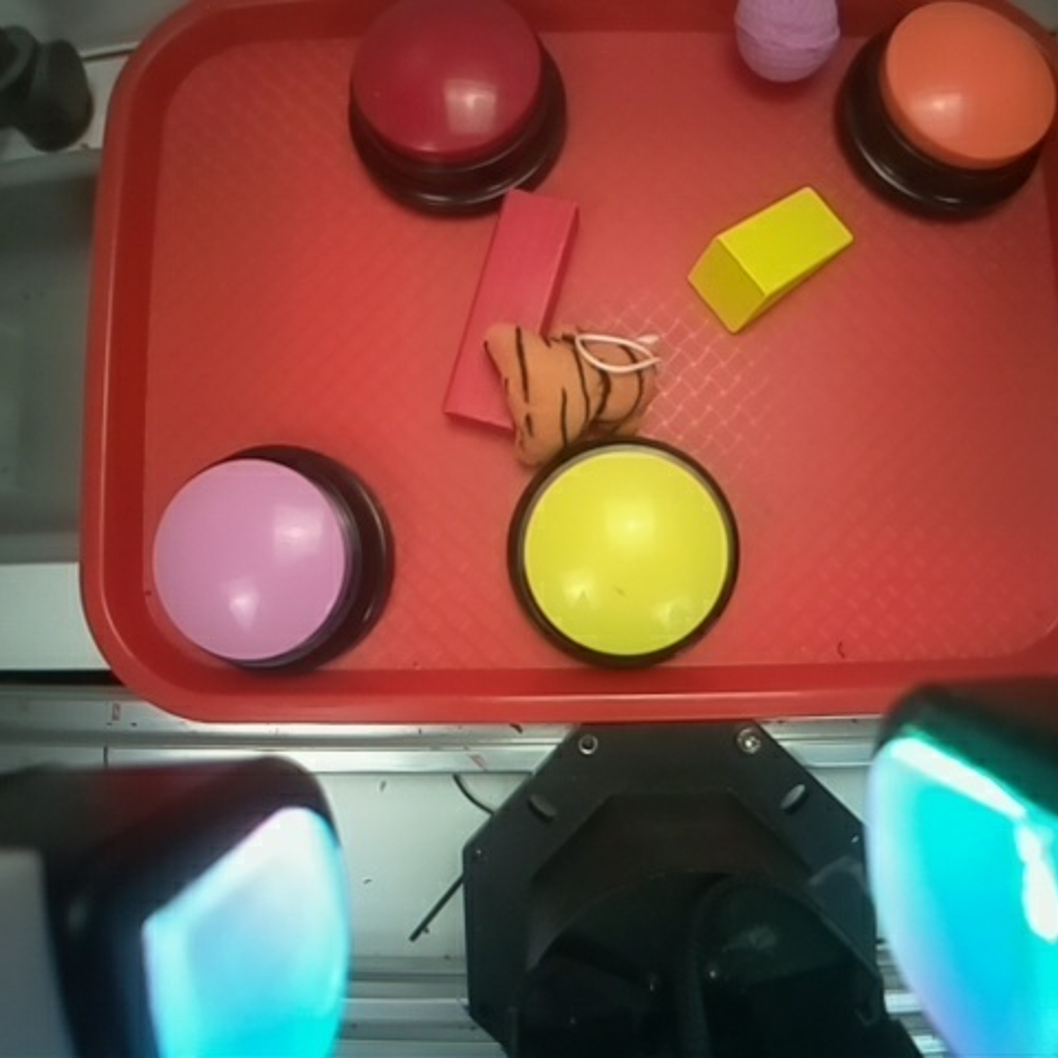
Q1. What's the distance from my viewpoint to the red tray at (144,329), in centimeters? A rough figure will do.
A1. About 29 cm.

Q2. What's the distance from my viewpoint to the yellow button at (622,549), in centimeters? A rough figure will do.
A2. About 25 cm.

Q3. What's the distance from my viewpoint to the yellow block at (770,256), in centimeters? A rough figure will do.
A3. About 27 cm.

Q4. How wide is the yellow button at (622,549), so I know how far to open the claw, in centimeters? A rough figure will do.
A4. About 8 cm.

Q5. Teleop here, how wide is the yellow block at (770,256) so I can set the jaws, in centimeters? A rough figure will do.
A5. About 3 cm.

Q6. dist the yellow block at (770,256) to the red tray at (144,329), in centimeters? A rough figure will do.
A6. About 25 cm.

